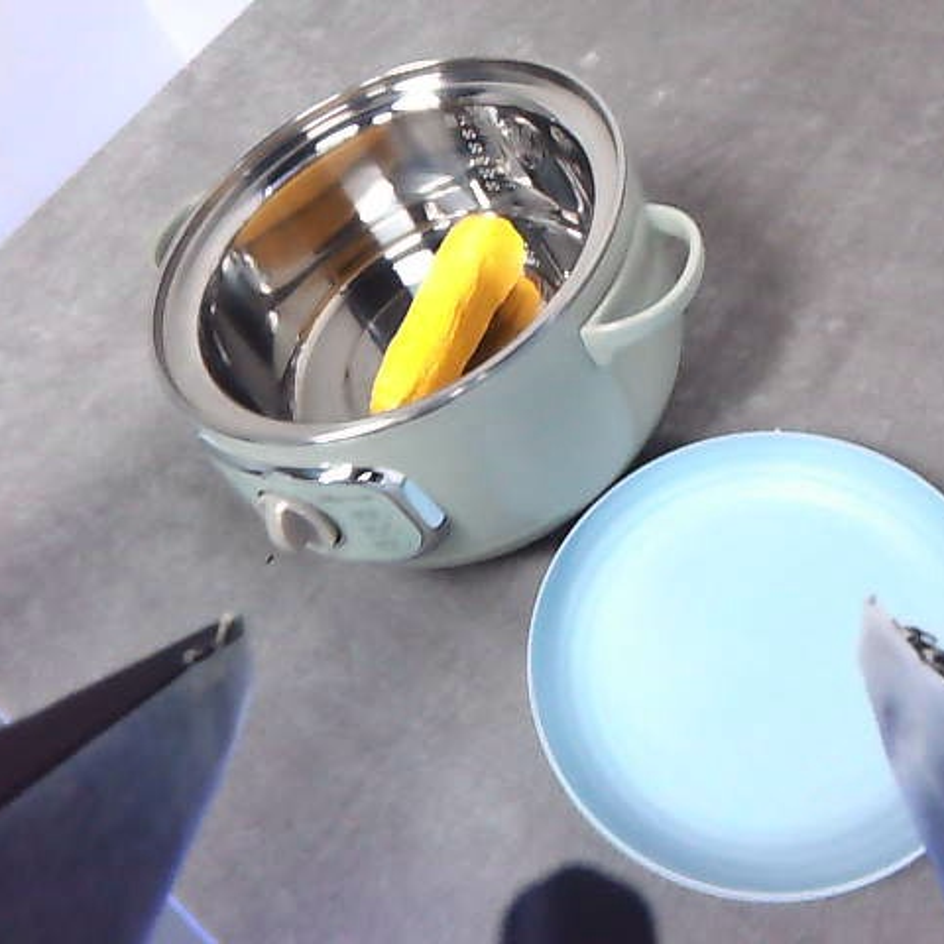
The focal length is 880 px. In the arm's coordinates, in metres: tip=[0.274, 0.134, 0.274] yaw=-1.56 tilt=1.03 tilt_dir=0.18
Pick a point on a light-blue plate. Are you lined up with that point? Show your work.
Light-blue plate: pixel (703, 712)
Spot straight below the gripper: (734, 932)
Gap right in the picture ≈ -0.003 m
Gap up in the picture ≈ 0.082 m
Picture right, in the arm's axes = (cos(yaw), sin(yaw)) = (cos(-1.56), sin(-1.56)) = (0.011, -1.000)
Picture up, in the arm's axes = (-sin(yaw), cos(yaw)) = (1.000, 0.011)
Move = gap right · picture right + gap up · picture up = -0.003 · (0.011, -1.000) + 0.082 · (1.000, 0.011) = (0.082, 0.004) m
New position = tip + move = (0.274, 0.134) + (0.082, 0.004) = (0.356, 0.138) m
Distance to move = √(0.082² + 0.004²) = 0.082 m
Lined up (within 0.02 m)? 0.082 ≥ 0.02, so no
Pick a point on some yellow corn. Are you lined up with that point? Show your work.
Yellow corn: pixel (480, 256)
Spot straight below the gripper: (734, 932)
Gap right in the picture ≈ -0.088 m
Gap up in the picture ≈ 0.300 m
Picture right, in the arm's axes = (cos(yaw), sin(yaw)) = (cos(-1.56), sin(-1.56)) = (0.011, -1.000)
Picture up, in the arm's axes = (-sin(yaw), cos(yaw)) = (1.000, 0.011)
Move = gap right · picture right + gap up · picture up = -0.088 · (0.011, -1.000) + 0.300 · (1.000, 0.011) = (0.299, 0.091) m
New position = tip + move = (0.274, 0.134) + (0.299, 0.091) = (0.573, 0.225) m
Distance to move = √(0.299² + 0.091²) = 0.313 m
Lined up (within 0.02 m)? 0.313 ≥ 0.02, so no
